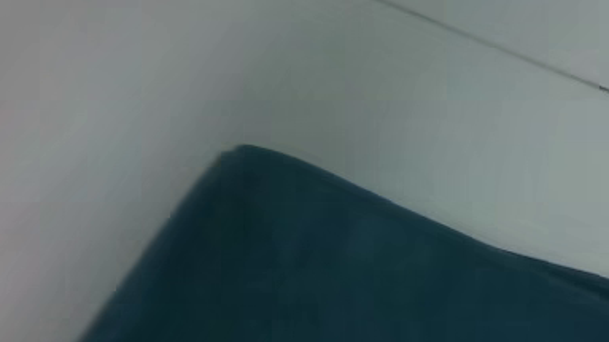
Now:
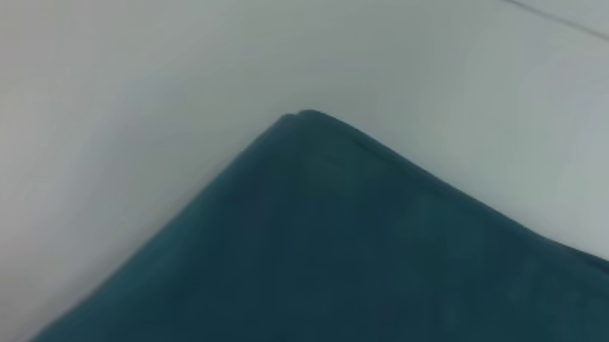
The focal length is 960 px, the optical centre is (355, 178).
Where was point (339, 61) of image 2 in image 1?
[233, 64]
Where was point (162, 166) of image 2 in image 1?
[54, 165]
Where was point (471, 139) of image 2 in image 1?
[355, 138]
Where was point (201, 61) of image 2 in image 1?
[97, 63]
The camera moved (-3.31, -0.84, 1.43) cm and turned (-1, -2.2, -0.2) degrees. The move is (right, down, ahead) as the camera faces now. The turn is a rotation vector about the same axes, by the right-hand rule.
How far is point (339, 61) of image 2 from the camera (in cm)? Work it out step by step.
In image 1: (233, 64)
Lens distortion: small
With the camera's turn undone = (233, 64) rotated by (1, 2.2, 0.2) degrees = (270, 47)
Parallax in x = 270 - 339 = -69 px
Pixels from centre = 270 - 355 = -85 px
Depth = (focal length * move right - pixels from centre * move ahead) / parallax = (960 * (-3.31) - (-85) * 1.43) / (-69) = (-3177.6 - (-121.55)) / (-69) = -3056.05 / (-69) = 44.3 cm
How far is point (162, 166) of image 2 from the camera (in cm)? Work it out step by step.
In image 1: (54, 165)
Lens distortion: small
With the camera's turn undone = (54, 165) rotated by (1, 2.2, 0.2) degrees = (94, 147)
Parallax in x = 94 - 162 = -68 px
Pixels from centre = 94 - 355 = -261 px
Depth = (focal length * move right - pixels from centre * move ahead) / parallax = (960 * (-3.31) - (-261) * 1.43) / (-68) = (-3177.6 - (-373.23)) / (-68) = -2804.37 / (-68) = 41.2 cm
